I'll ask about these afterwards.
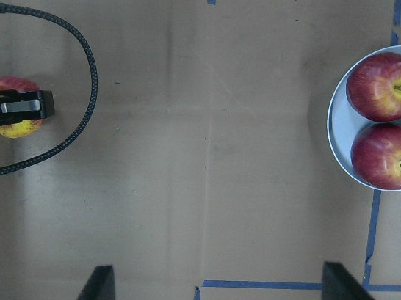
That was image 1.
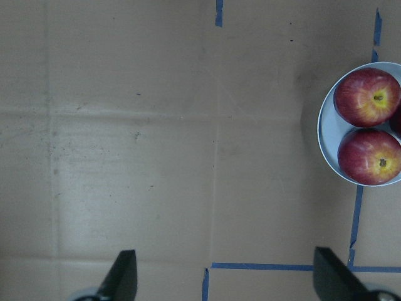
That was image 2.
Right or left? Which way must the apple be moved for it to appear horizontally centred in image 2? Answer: Left
